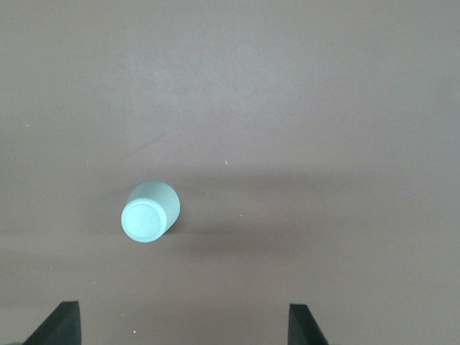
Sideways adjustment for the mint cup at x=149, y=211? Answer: left 6.1 centimeters
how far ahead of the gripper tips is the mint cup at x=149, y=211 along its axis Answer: ~26.3 centimeters
